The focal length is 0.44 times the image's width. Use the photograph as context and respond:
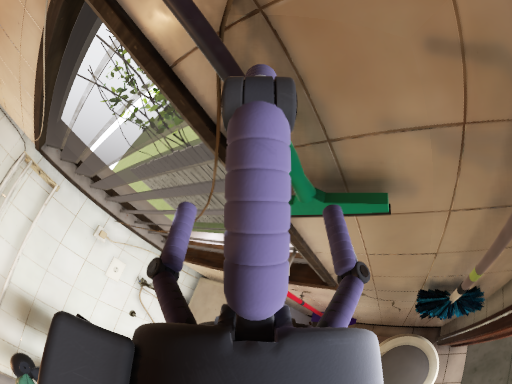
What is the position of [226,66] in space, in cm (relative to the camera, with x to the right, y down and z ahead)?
(-2.2, -9.4, 15.1)

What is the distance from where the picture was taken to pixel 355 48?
0.467 feet

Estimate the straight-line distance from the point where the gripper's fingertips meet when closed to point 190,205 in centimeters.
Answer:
5.2

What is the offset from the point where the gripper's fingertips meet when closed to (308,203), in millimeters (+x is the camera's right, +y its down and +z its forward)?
(59, 23, 128)

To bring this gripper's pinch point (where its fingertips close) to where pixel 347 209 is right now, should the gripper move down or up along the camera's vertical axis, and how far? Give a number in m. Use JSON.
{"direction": "down", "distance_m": 0.030}

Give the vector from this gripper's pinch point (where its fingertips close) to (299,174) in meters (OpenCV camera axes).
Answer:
(0.042, -0.008, 0.095)

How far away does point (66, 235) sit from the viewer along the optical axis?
759 mm

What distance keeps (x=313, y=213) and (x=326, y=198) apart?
31 millimetres

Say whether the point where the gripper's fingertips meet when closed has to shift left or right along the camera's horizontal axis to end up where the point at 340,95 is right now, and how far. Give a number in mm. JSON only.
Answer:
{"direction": "right", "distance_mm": 74}

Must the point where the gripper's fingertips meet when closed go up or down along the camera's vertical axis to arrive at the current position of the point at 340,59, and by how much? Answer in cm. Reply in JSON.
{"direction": "up", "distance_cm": 10.0}

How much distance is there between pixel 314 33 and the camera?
145 millimetres

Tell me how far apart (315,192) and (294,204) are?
0.032 metres

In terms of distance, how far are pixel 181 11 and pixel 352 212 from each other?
0.257 m

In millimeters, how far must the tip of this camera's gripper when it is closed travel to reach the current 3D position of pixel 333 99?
117

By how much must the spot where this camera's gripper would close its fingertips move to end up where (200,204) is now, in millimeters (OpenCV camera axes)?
(-654, 157, 2465)

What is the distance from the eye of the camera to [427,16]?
0.094 m

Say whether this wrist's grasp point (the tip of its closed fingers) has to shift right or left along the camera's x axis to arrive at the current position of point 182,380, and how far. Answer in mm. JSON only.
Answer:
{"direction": "left", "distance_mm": 16}

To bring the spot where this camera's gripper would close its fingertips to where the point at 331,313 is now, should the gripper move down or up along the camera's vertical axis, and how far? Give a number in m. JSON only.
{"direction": "down", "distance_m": 0.065}

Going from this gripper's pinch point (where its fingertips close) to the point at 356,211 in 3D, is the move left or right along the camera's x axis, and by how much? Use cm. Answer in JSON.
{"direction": "right", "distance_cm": 11.3}

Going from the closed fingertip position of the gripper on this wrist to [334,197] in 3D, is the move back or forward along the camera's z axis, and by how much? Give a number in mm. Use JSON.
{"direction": "forward", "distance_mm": 116}
